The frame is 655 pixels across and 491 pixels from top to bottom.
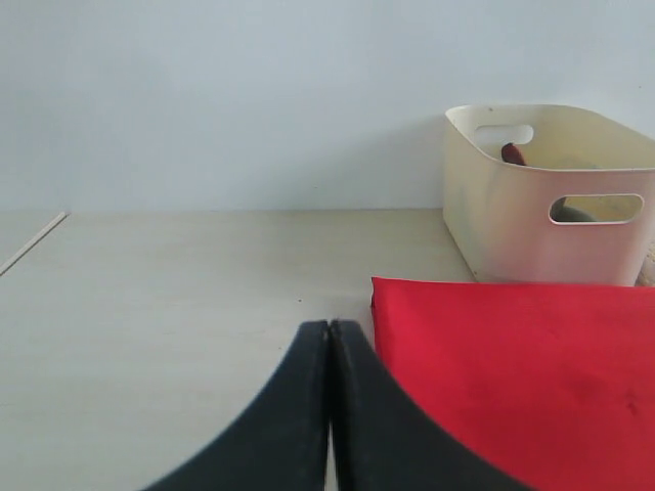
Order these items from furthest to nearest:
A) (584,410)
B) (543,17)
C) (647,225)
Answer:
(543,17)
(647,225)
(584,410)

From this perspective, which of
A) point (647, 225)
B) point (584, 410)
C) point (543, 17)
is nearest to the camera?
point (584, 410)

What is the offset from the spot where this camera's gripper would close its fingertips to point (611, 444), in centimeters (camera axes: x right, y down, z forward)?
(18.7, 11.5, 21.7)

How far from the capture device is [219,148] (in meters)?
0.665

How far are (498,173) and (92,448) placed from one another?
0.399 metres

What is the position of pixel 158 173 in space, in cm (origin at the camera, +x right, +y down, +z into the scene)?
(-22.5, -6.6, 67.8)

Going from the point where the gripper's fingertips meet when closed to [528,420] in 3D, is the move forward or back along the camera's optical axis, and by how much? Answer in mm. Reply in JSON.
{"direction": "forward", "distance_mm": 235}

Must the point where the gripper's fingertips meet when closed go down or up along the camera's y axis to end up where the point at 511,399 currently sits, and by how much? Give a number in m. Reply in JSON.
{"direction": "down", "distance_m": 0.097}

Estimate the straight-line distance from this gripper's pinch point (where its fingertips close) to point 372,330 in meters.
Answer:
0.312

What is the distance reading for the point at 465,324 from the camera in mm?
445

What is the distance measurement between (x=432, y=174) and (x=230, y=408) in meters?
0.426

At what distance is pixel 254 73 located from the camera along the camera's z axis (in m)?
0.621

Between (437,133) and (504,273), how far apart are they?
0.233 m

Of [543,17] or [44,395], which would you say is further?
[543,17]

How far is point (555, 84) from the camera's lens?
0.640m

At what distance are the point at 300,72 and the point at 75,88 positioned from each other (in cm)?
27.9

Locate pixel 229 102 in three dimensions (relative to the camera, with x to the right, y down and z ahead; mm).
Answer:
(-121, -152, 638)

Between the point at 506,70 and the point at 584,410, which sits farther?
the point at 506,70

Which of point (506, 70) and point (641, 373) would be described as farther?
point (506, 70)

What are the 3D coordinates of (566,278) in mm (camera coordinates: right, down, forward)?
(235, 55, 496)

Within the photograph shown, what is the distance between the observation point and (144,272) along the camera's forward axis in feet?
1.829

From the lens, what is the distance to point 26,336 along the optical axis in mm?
458

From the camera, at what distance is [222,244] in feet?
2.015

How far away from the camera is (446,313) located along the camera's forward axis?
0.459m

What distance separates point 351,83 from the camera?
631 millimetres

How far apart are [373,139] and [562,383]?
14.96 inches

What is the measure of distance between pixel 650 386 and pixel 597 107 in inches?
15.67
